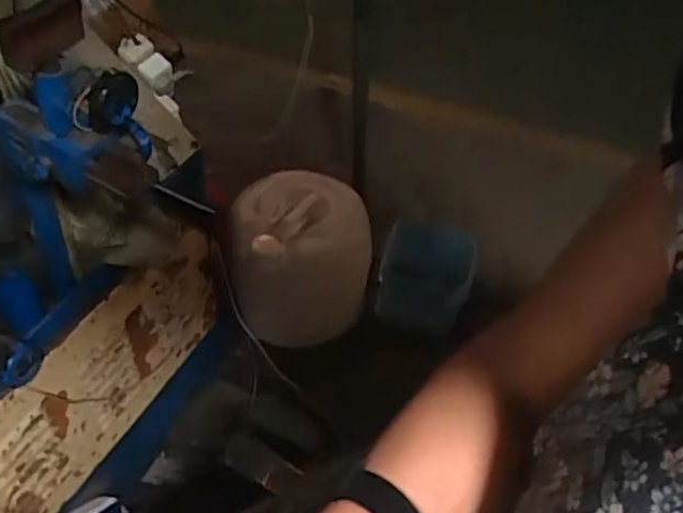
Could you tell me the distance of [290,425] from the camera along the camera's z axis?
146.8 centimetres

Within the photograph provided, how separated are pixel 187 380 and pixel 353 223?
50.7 cm

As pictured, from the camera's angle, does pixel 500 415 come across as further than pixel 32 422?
No

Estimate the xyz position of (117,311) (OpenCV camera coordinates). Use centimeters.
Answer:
(-34.2, 8.4, 101.7)

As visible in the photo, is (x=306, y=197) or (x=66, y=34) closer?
(x=66, y=34)

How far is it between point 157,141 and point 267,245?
1.599 ft

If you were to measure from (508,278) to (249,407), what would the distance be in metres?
0.726

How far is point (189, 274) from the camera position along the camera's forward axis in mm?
1184

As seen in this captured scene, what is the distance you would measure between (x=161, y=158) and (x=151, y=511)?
746 millimetres

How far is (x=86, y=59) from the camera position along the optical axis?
0.983 m

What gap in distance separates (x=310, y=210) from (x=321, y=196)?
4.5 centimetres

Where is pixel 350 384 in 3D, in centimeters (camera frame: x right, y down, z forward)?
(1.9, 29.3, 155.8)

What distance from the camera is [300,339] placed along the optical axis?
1565 millimetres

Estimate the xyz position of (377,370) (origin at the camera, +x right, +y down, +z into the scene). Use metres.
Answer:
(0.083, 0.264, 1.586)

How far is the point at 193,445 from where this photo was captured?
4.521 feet

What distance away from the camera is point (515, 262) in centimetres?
171.1

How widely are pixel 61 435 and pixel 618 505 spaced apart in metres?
0.918

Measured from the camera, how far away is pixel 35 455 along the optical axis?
942mm

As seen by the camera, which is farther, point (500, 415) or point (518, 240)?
point (518, 240)

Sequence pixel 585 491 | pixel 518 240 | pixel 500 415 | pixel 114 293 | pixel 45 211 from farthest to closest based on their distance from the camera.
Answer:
pixel 518 240 → pixel 114 293 → pixel 45 211 → pixel 500 415 → pixel 585 491

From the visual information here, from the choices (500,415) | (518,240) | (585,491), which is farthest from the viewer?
(518,240)

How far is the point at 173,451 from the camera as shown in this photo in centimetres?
137.1

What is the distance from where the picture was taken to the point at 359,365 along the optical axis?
1.583 metres
